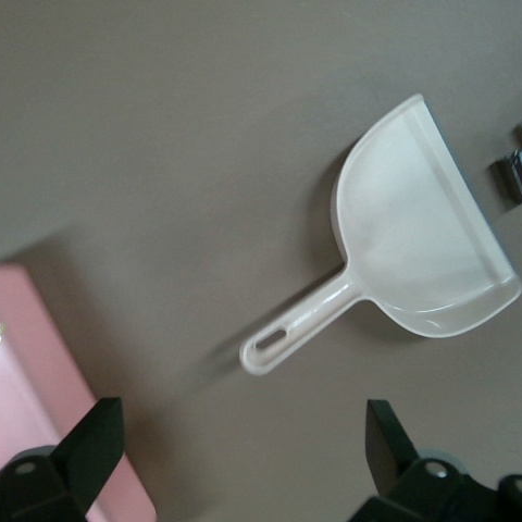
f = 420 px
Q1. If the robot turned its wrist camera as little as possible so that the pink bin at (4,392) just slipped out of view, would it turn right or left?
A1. right

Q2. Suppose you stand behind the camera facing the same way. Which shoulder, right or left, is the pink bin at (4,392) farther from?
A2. right

